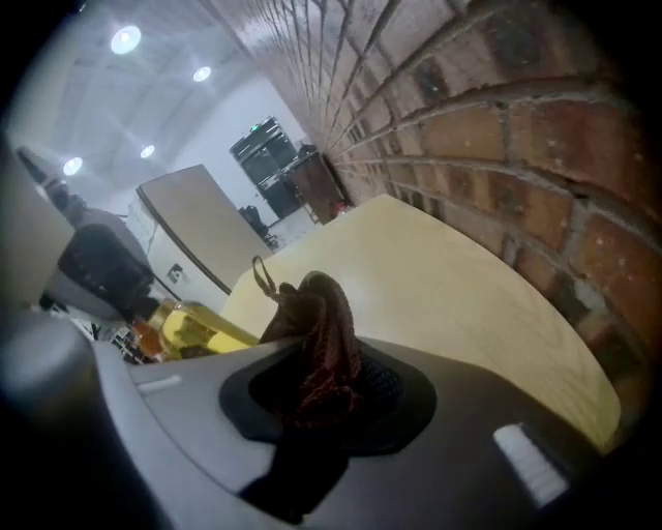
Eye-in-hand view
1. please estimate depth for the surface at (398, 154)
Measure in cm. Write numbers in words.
twenty-five centimetres
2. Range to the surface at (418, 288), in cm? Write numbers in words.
seventeen centimetres
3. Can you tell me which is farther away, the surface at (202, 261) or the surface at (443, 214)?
the surface at (202, 261)
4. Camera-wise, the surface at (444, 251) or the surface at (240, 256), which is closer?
the surface at (444, 251)
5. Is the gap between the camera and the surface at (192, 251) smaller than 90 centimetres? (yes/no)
no
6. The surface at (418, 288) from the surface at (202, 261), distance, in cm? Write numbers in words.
one hundred seventy-four centimetres
